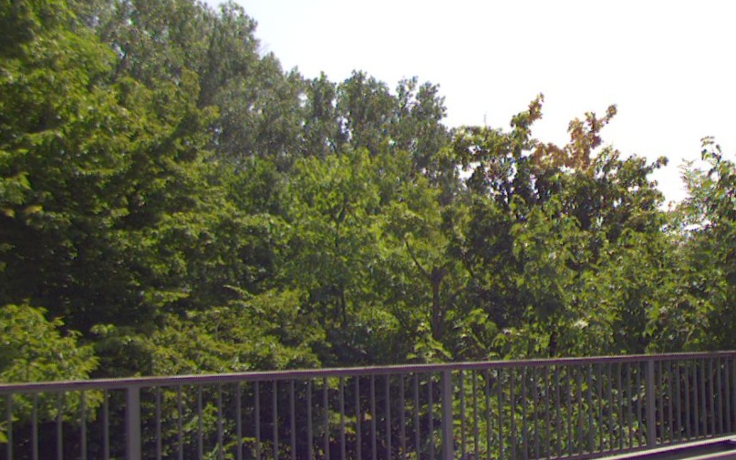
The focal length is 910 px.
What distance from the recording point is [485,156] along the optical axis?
49.3 feet

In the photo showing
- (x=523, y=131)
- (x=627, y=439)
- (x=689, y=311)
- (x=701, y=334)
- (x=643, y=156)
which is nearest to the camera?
(x=627, y=439)

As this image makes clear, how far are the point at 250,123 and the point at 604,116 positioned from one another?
64662mm

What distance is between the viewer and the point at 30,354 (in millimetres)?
8523

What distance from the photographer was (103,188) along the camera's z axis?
12566 millimetres

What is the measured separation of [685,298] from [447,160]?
5742 millimetres

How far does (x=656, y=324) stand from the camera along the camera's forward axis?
983cm

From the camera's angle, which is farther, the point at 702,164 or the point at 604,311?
the point at 702,164

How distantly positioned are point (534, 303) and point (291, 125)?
6777cm

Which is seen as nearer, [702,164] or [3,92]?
[3,92]

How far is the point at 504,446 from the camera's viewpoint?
358 inches

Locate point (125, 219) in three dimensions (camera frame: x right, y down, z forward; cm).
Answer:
(-333, -11, 1316)

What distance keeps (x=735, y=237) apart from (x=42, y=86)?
7.72 metres

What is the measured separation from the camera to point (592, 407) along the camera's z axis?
31.9 ft

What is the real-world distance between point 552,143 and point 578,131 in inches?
65.6

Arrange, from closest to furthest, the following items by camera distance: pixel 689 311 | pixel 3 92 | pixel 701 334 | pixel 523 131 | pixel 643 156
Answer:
pixel 3 92 < pixel 701 334 < pixel 689 311 < pixel 643 156 < pixel 523 131

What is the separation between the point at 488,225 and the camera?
595 inches

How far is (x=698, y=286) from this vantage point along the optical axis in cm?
1082

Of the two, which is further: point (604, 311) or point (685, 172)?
point (685, 172)

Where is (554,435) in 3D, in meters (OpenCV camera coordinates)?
(1.86, 1.97, 8.77)

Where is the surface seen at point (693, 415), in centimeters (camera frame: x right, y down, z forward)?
(390, 214, 1037)

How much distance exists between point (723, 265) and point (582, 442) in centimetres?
305

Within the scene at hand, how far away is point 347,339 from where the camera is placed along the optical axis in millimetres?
13800
